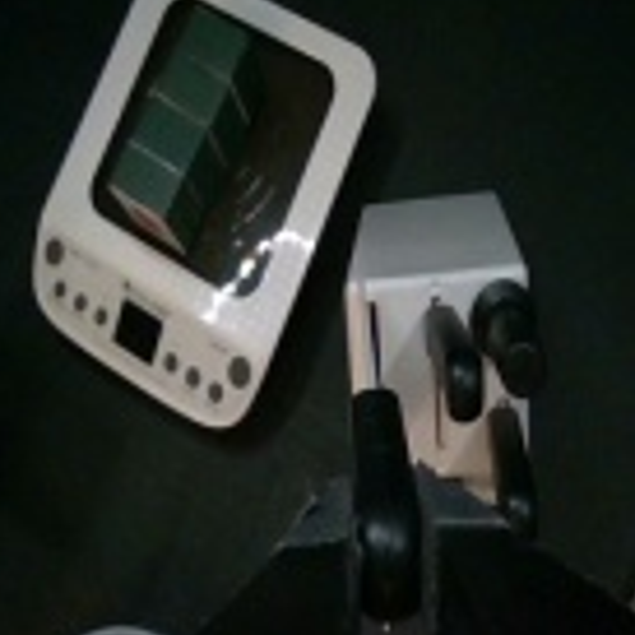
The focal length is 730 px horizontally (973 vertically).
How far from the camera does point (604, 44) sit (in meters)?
0.46

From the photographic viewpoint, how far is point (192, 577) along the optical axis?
0.42 m

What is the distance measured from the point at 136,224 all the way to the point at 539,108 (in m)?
0.25

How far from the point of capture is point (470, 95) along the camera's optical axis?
466 millimetres

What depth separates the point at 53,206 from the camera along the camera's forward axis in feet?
1.51

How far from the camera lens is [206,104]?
41.3 centimetres

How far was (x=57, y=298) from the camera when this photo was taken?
1.492ft

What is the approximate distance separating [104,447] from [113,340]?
0.168 feet

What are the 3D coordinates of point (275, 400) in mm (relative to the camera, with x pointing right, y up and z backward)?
(-25, -38, -438)

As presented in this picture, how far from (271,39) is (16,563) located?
28.5cm

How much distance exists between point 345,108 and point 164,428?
7.06 inches

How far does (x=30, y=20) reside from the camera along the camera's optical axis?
0.54 metres

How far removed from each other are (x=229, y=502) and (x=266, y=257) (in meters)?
0.11

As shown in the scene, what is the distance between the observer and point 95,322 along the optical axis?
17.56 inches

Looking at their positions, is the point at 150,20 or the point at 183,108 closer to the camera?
the point at 183,108

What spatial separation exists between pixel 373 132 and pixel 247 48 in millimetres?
92

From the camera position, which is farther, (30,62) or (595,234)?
(30,62)

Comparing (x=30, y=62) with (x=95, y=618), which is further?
(x=30, y=62)

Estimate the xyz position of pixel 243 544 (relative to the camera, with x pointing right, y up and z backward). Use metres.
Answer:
(-0.043, -0.100, -0.420)

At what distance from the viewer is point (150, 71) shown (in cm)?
47.1

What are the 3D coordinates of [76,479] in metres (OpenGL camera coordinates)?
(-0.148, -0.075, -0.449)
